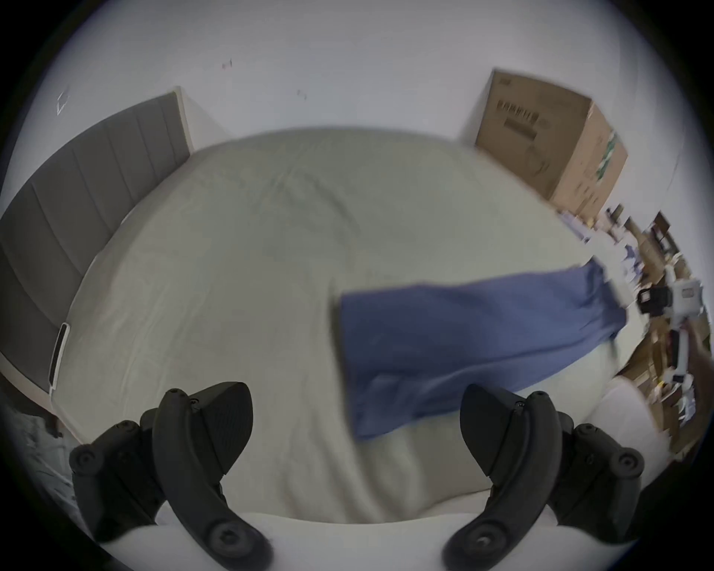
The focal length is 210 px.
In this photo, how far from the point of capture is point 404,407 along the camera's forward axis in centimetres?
17.9

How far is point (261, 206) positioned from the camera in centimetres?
35.7

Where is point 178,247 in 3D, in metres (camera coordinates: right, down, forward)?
(-0.322, -0.070, 0.287)

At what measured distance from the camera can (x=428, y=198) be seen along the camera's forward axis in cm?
40.8

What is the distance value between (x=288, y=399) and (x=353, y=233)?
24.5 centimetres

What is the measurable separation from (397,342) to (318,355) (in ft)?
0.28

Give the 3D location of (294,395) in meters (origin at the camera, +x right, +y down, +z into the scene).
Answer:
(-0.061, 0.106, 0.182)

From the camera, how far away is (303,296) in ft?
0.81

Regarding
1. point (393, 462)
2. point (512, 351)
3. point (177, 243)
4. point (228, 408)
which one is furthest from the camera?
point (177, 243)

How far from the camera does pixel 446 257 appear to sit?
0.31 metres

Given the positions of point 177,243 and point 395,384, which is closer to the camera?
point 395,384

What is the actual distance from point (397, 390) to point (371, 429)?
0.05 meters

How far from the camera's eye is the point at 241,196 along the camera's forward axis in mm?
380

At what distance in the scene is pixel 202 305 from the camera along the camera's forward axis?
227 mm

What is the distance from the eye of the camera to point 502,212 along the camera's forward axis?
0.43m

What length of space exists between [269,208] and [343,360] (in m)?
0.30

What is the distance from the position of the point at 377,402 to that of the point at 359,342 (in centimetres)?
6.5

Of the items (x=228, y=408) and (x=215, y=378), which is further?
(x=215, y=378)

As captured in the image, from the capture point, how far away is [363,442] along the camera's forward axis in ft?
0.53

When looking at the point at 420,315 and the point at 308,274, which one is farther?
the point at 308,274

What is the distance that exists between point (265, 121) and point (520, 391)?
3.982ft

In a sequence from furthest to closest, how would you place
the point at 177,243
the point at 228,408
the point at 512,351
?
the point at 177,243
the point at 512,351
the point at 228,408

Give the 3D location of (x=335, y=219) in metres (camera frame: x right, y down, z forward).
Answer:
(-0.035, -0.111, 0.338)
